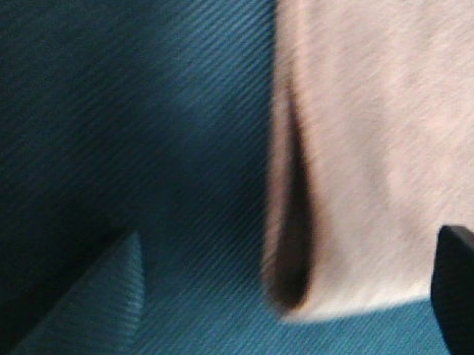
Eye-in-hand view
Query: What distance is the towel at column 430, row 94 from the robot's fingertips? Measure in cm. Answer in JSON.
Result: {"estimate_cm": 7}
